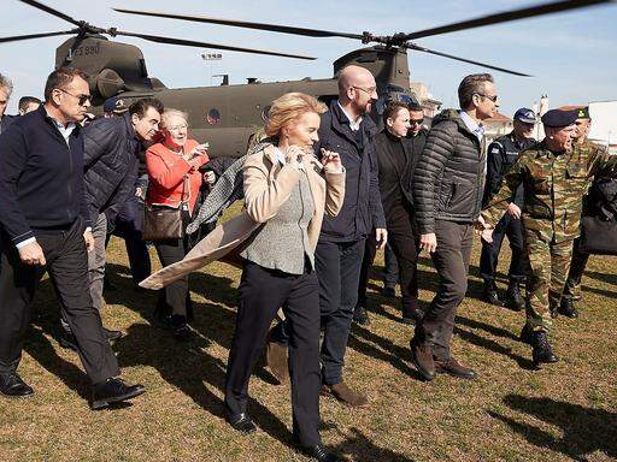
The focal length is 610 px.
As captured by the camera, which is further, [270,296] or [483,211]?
[483,211]

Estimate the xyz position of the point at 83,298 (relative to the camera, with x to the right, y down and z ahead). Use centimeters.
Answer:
(-148, 45, 402)

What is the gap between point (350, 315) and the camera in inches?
168

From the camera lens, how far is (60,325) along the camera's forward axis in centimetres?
576

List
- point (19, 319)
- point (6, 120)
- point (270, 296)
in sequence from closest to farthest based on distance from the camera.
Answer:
point (270, 296) → point (19, 319) → point (6, 120)

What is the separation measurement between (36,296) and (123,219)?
139 centimetres

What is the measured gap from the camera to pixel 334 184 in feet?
11.8

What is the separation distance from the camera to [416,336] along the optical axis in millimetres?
4838

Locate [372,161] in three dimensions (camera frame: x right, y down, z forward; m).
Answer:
(0.48, -0.51, 4.47)

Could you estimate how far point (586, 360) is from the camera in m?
5.21

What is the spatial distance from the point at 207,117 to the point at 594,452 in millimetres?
13185

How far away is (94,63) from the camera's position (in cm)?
1590

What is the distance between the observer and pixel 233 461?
133 inches

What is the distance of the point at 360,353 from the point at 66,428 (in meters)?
2.47

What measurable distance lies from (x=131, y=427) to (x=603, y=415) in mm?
3129

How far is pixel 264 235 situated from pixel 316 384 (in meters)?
0.91

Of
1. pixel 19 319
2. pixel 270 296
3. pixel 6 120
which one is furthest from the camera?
pixel 6 120

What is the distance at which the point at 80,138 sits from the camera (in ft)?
13.5

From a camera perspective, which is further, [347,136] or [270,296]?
[347,136]

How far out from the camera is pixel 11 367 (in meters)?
4.20

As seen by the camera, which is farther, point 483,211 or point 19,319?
point 483,211

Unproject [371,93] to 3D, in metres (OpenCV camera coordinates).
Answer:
(0.43, -0.93, 4.06)

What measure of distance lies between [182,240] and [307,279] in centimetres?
218
